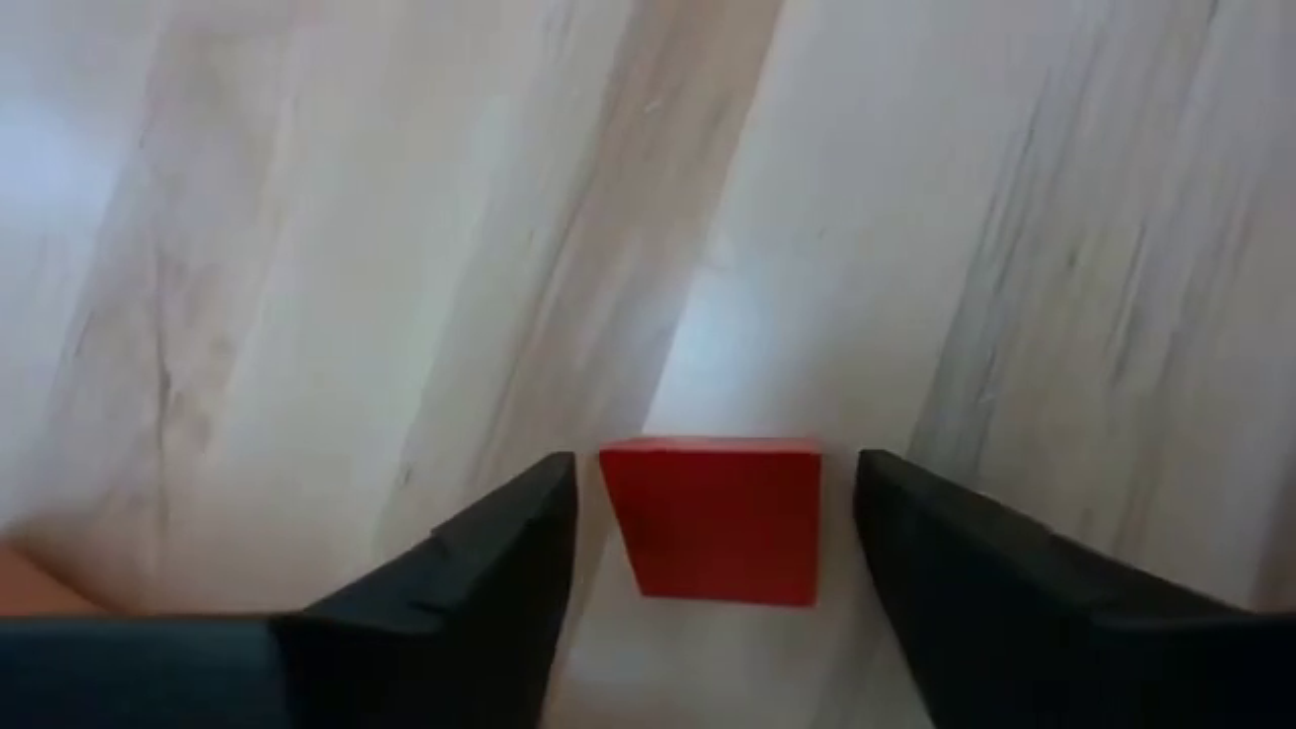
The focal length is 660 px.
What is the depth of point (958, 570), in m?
0.076
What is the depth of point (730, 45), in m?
0.114
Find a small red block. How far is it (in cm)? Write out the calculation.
Position in the image: (713, 495)
Opposite edges: (619, 518), (817, 523)
Apparent size = √((817 - 619)² + (523 - 518)²) = 198 px
Actual size ≈ 3.2 cm
Distance from the camera = focal length × actual size / apparent size = 660 × 3.2 / 198 = 10.7 cm
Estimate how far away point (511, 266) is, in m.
0.121
